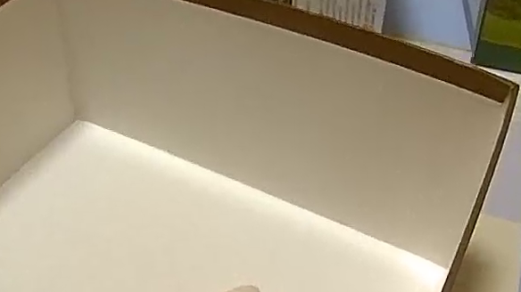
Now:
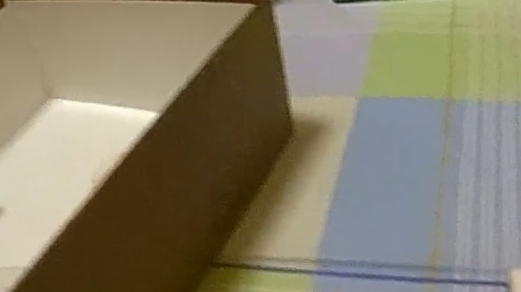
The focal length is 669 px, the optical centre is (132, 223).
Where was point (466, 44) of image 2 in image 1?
out of view
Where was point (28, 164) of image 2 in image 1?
[44, 230]
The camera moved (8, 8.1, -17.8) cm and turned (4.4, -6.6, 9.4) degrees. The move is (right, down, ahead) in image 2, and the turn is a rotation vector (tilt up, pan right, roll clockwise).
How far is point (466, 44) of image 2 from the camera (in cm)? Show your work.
Match in image 1: out of view, so can't triangulate
Estimated depth ≈ 47.9 cm
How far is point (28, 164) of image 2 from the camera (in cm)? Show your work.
Match in image 1: (44, 230)
Lens distortion: small
Without the rotation = (44, 230) rotated by (-4.4, 6.6, -9.4) degrees = (128, 289)
Disparity in y = 289 − 164 = 125 px
Pixels from centre = 289 − 223 = 66 px
Depth = (focal length × move down − pixels from centre × move ahead) / disparity = (669 × 8.1 − 66 × (-17.8)) / 125 = (5418.9 − (-1174.8)) / 125 = 6593.7 / 125 = 52.7 cm
